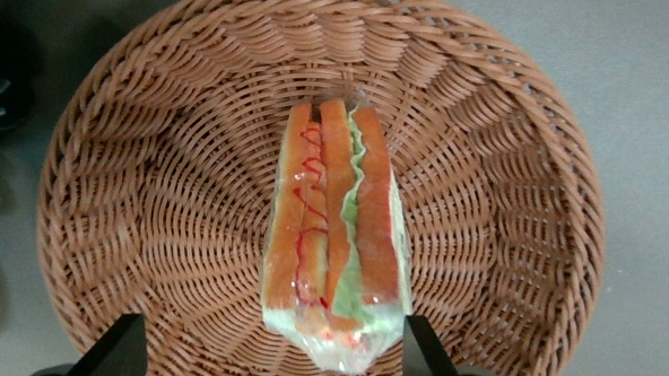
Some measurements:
In the photo, is the sandwich located at column 336, row 233 right or left of the basket located at column 116, row 189?
Answer: Right
The sandwich located at column 336, row 233 is the goal; which way does the basket located at column 116, row 189 move relative to the camera: farther or closer?
Answer: Closer
